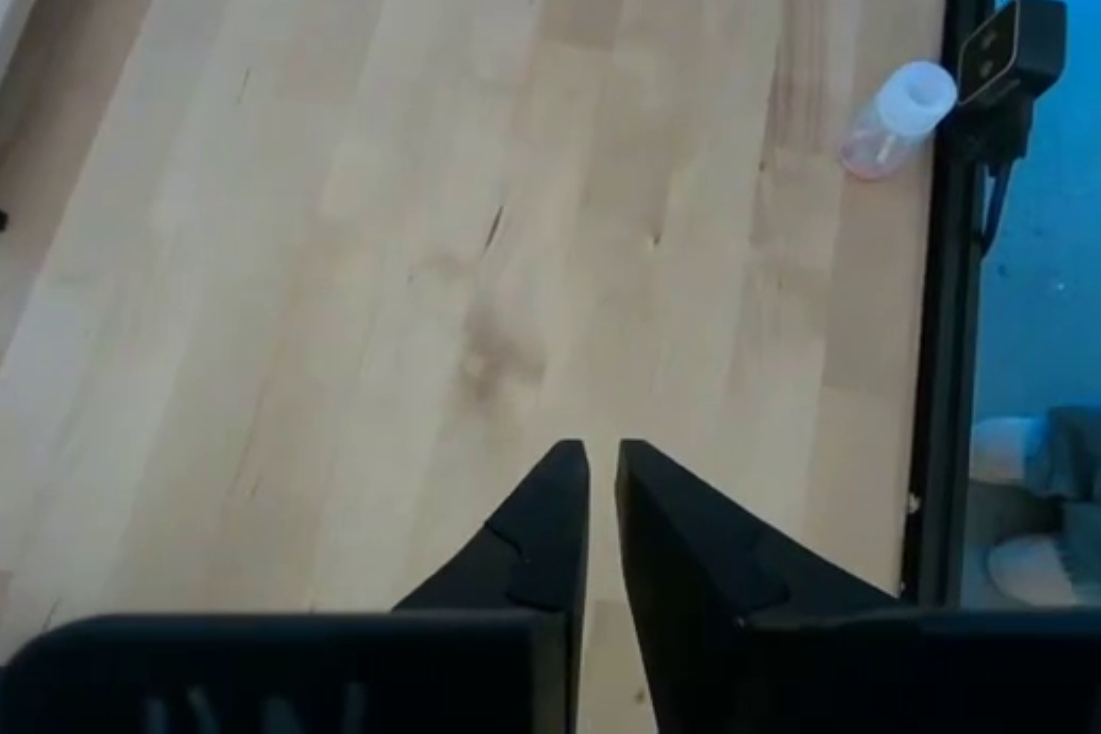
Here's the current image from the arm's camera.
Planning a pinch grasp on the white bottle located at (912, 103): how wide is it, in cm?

~3.3 centimetres.

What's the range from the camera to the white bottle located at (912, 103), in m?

~0.331 metres.

